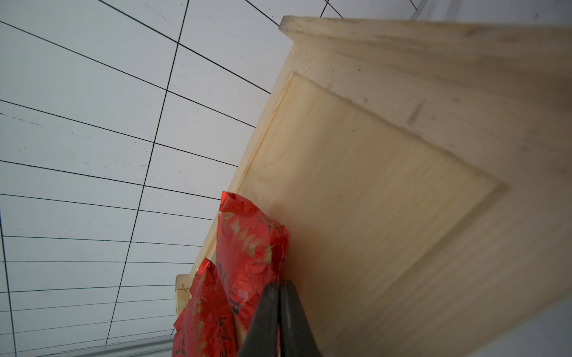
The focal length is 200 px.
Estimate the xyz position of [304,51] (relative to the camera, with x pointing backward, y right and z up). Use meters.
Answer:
(-0.149, 0.020, 0.089)

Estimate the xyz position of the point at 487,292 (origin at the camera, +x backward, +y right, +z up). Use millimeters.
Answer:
(-52, 55, -28)

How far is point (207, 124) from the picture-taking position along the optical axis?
31.6 cm

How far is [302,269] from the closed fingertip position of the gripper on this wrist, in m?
0.020

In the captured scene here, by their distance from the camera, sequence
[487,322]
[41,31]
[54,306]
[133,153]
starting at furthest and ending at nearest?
[54,306] > [133,153] > [41,31] > [487,322]

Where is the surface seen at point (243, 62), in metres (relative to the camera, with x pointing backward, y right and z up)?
(-0.288, -0.050, 0.156)

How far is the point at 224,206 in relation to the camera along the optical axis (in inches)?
5.14

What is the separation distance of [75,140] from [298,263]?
1.097ft

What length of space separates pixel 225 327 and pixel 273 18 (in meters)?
0.333

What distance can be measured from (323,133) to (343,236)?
5.7cm

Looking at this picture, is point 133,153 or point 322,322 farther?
point 133,153

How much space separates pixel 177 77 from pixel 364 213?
0.947 feet

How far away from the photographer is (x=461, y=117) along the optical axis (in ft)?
0.209

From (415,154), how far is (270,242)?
67mm

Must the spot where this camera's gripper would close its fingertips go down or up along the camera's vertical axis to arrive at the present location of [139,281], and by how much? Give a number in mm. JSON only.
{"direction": "down", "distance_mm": 167}

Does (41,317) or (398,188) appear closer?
(398,188)

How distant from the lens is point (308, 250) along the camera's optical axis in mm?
110

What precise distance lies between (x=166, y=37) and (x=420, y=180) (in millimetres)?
302

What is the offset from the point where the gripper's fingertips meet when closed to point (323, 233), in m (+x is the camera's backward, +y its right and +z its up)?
(-0.008, 0.023, 0.024)

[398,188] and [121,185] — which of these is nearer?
[398,188]

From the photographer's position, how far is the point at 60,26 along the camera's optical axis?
0.209 meters

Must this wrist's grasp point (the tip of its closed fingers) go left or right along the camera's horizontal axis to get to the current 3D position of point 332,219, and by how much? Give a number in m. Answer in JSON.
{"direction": "right", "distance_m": 0.027}

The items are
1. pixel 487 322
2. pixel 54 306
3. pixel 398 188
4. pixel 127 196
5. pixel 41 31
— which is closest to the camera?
pixel 487 322

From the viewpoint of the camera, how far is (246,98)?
316 millimetres

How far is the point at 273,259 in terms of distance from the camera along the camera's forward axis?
0.089m

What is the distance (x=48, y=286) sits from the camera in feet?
1.233

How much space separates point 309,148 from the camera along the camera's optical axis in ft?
0.419
